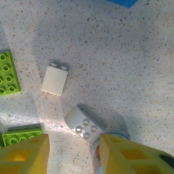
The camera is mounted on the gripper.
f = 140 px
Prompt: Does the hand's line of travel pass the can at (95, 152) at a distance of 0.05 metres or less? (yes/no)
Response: No.

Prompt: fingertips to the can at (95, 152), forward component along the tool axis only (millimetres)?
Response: 84 millimetres ahead.

